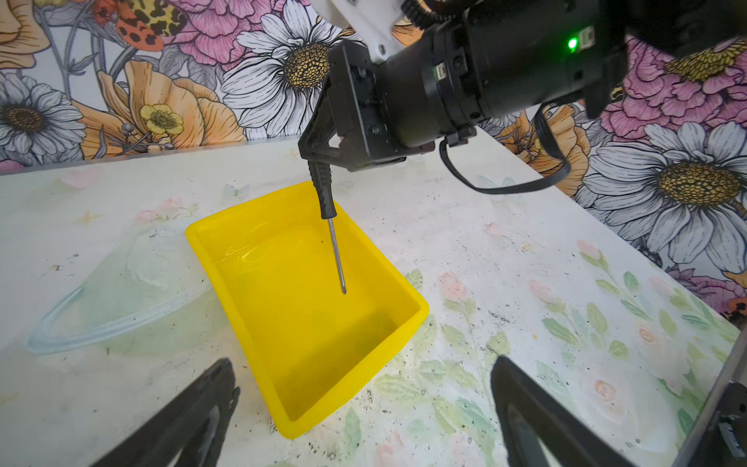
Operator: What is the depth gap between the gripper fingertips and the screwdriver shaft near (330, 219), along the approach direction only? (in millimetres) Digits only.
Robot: 175
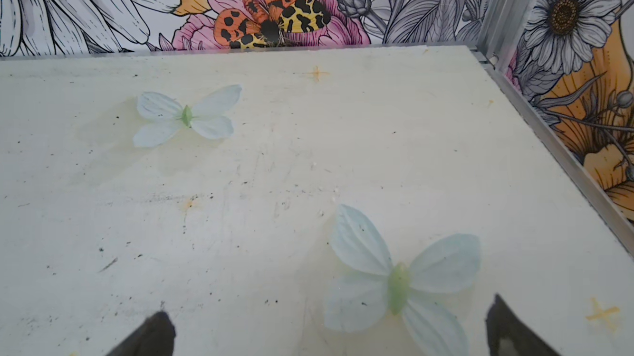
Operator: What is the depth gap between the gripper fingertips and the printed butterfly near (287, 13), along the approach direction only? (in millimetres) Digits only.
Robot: 383
